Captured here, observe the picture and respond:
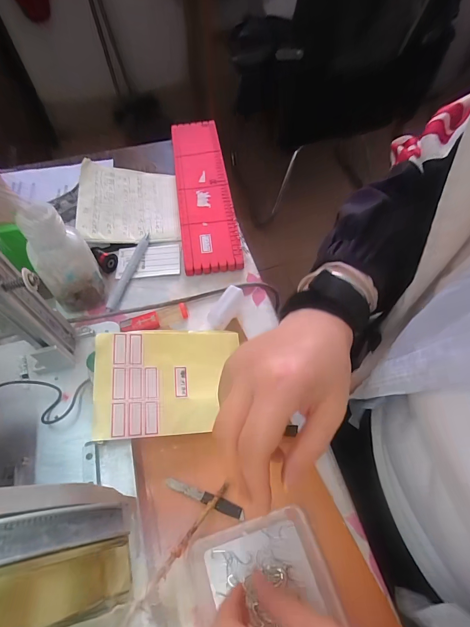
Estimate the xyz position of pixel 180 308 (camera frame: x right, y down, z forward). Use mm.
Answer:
(-70, -5, 403)

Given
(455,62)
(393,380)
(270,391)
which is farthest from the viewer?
(455,62)

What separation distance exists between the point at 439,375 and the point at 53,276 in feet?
1.21

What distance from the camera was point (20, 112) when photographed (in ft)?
4.76

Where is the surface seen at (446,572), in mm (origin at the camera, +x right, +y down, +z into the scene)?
(166, 203, 240)

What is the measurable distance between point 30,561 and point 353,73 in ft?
4.11

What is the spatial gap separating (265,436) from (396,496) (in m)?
0.24

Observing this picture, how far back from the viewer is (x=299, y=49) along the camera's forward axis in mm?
890

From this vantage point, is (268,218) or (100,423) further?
(268,218)

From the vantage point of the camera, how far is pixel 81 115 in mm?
1687

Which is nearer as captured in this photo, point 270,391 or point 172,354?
point 270,391

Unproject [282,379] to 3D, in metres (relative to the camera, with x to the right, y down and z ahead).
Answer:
(0.028, 0.040, 0.188)

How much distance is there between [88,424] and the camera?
0.31 meters

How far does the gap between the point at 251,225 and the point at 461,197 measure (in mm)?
1433

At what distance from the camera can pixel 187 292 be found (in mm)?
422

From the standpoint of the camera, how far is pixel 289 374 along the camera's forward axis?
191 mm

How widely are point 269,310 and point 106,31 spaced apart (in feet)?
7.55

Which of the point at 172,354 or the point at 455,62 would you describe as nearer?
the point at 172,354

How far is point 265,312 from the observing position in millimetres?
409

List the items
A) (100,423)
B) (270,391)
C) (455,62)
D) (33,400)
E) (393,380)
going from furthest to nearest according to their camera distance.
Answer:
(455,62) > (33,400) > (100,423) > (393,380) > (270,391)

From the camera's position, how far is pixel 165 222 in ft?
1.60

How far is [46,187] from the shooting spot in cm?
53.6

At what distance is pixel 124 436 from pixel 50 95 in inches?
72.90
